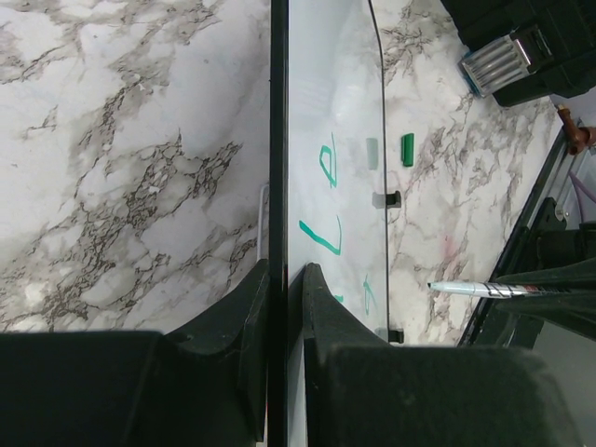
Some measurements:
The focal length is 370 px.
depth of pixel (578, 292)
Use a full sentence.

Along the camera's viewing axis, pixel (578, 292) is 0.238 metres out.

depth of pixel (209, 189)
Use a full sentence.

Along the camera's viewing axis, pixel (209, 189) is 0.325 metres out.

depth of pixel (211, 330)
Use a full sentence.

Along the camera's viewing axis, pixel (211, 330) is 0.080 metres out.

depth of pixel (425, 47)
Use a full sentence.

Along the camera's viewing axis, pixel (425, 47) is 0.499 metres out.

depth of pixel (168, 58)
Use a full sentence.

Along the camera's viewing axis, pixel (168, 58) is 0.315 metres out.

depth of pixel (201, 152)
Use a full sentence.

Along the camera's viewing axis, pixel (201, 152) is 0.324 metres out.

